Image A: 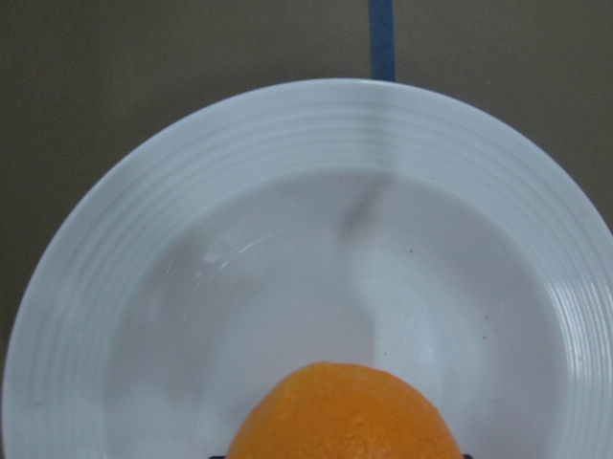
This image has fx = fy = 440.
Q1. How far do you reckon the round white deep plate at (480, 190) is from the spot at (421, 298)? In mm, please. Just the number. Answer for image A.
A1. 49

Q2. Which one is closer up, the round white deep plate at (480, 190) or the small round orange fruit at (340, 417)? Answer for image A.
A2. small round orange fruit

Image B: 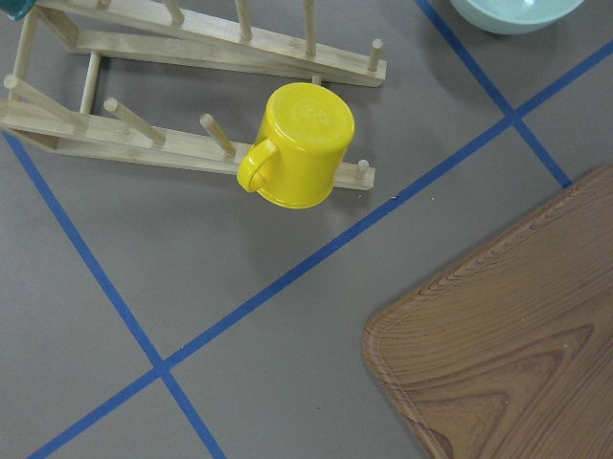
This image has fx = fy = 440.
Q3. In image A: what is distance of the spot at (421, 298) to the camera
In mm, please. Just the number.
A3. 177

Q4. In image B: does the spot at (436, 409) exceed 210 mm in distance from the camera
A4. Yep.

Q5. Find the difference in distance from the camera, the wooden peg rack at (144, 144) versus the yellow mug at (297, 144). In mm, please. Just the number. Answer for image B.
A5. 51

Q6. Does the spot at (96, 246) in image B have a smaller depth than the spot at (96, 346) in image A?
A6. Nope.

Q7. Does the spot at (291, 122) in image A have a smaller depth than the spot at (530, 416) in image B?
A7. Yep.

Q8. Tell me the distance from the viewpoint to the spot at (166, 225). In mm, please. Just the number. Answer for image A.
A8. 148

